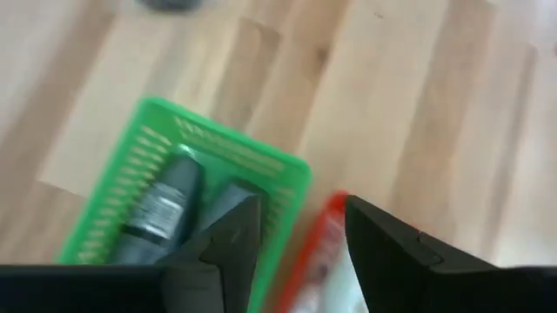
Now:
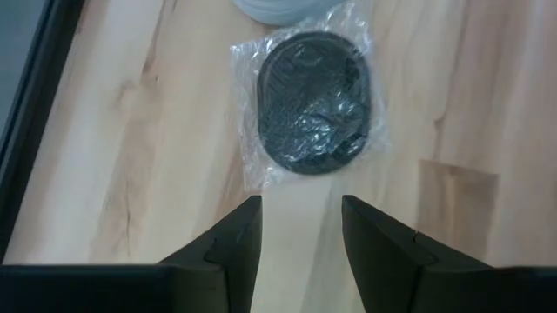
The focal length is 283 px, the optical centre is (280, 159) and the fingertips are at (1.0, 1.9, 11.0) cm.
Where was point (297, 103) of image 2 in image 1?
out of view
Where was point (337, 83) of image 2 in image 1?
out of view
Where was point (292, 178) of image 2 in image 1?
[144, 11]
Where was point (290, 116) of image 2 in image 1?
out of view
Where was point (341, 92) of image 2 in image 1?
out of view
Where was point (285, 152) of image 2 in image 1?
out of view
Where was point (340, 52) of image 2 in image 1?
out of view
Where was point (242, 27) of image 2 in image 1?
out of view
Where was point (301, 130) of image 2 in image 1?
out of view
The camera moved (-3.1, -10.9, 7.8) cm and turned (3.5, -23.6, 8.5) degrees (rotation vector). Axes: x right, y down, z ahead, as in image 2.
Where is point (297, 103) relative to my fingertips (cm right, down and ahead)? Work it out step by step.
Match in image 1: out of view, so can't triangulate
Depth ≈ 18.2 cm
Right of the camera = (x − centre x) × depth / focal length = (297 − 280) × 18.2 / 283 = 1.1 cm
Down from the camera = (y − centre y) × depth / focal length = (103 − 159) × 18.2 / 283 = -3.6 cm
From the fingertips = (right, down, depth) − fingertips = (1.1, -3.6, 18.2) − (1.0, 1.9, 11.0) = (0.1, -5.5, 7.2) cm
Between the fingers? no
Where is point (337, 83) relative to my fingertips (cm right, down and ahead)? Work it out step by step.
Match in image 1: out of view, so can't triangulate
Depth ≈ 17.7 cm
Right of the camera = (x − centre x) × depth / focal length = (337 − 280) × 17.7 / 283 = 3.6 cm
Down from the camera = (y − centre y) × depth / focal length = (83 − 159) × 17.7 / 283 = -4.8 cm
From the fingertips = (right, down, depth) − fingertips = (3.6, -4.8, 17.7) − (1.0, 1.9, 11.0) = (2.6, -6.7, 6.7) cm
Between the fingers? no
